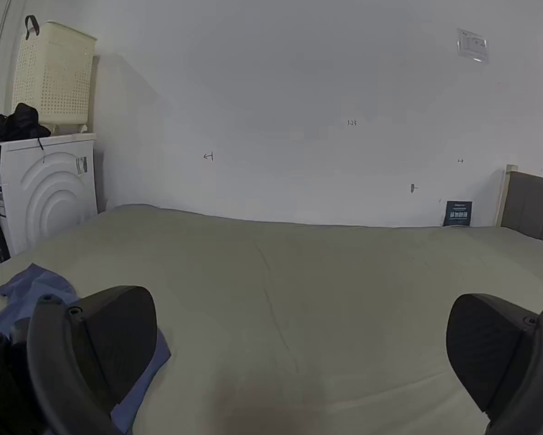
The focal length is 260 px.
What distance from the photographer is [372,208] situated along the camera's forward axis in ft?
3.85

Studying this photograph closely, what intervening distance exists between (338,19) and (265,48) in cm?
36.9

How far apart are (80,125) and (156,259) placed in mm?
905

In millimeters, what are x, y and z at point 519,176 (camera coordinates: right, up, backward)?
(1258, 146, -907)

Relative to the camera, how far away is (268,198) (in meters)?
1.20

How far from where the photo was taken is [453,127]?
102.1cm

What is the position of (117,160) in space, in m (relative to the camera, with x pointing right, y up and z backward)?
(-0.822, 0.261, -1.210)

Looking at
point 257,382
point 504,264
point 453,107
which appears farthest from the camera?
point 453,107

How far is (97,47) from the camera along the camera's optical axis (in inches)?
40.55

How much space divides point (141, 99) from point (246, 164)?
0.64 metres

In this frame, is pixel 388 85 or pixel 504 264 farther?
pixel 388 85

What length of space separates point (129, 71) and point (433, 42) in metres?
1.55

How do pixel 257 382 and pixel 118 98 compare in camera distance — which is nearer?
pixel 257 382

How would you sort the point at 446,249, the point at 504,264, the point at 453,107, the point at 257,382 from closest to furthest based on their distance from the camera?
the point at 257,382
the point at 504,264
the point at 446,249
the point at 453,107

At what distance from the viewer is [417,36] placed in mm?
898

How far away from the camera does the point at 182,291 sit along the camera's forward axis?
0.62 metres

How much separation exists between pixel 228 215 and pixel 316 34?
0.94 meters

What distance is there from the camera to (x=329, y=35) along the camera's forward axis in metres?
0.95

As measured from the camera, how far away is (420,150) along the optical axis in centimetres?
107.3

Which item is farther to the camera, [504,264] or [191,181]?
[191,181]

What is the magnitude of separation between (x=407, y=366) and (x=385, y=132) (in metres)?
0.99

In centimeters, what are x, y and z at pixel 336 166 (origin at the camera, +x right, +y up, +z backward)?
(29.2, 22.8, -112.9)

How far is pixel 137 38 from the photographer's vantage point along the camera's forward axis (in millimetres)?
1008
